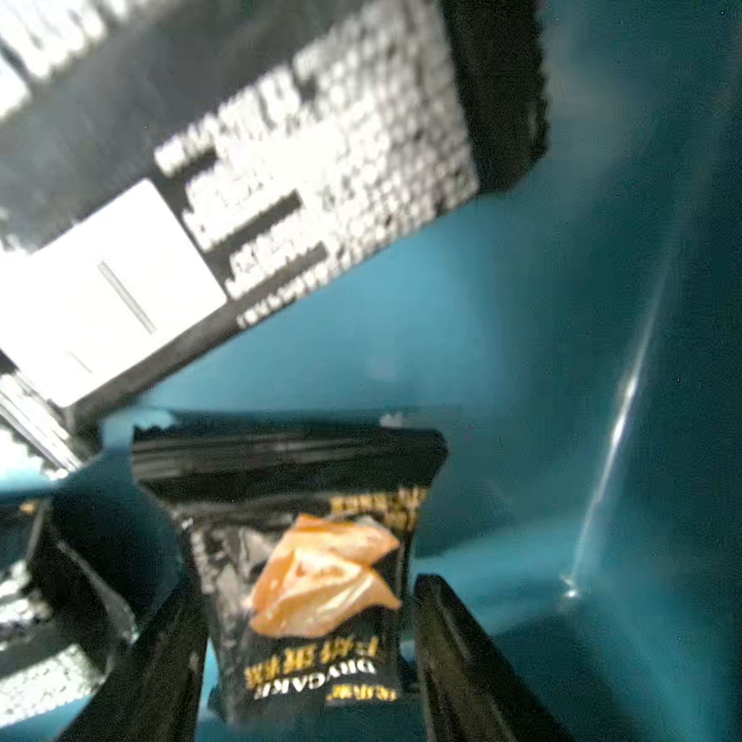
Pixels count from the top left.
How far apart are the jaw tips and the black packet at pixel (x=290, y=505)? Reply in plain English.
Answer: Straight-line range from the fingertips to the black packet at pixel (x=290, y=505): 3.3 centimetres.
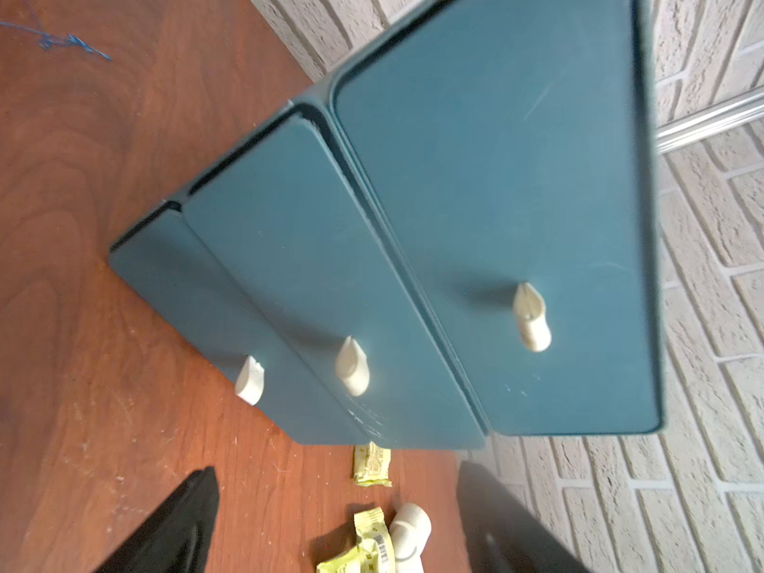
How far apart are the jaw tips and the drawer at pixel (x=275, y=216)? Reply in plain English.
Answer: Straight-line range from the fingertips to the drawer at pixel (x=275, y=216): 8.6 centimetres.
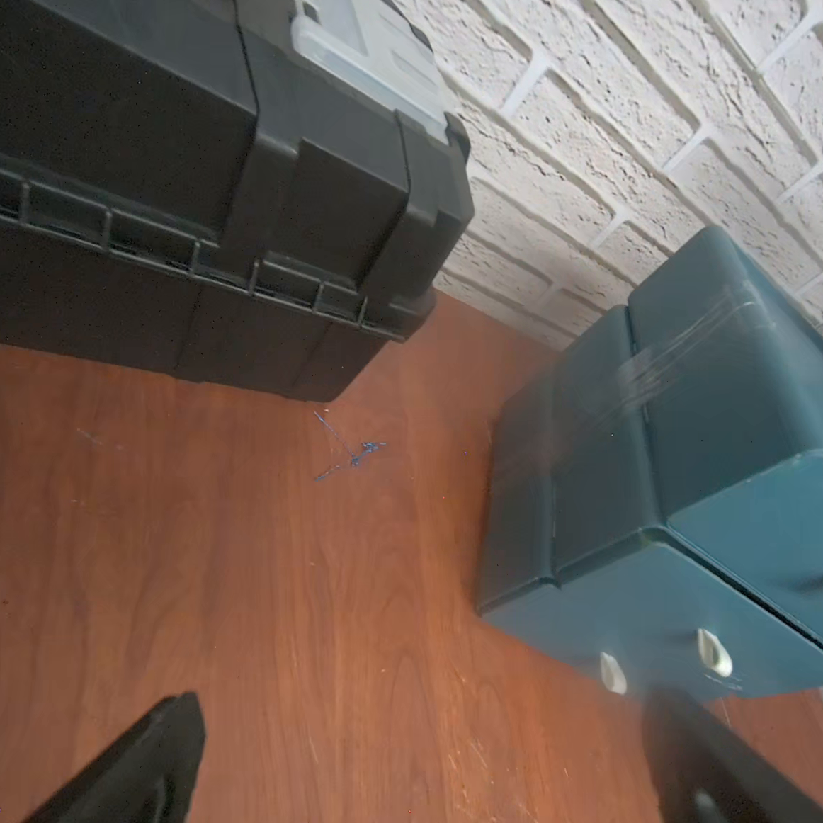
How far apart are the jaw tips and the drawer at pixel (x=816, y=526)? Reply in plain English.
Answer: Straight-line range from the fingertips to the drawer at pixel (x=816, y=526): 21.5 centimetres.
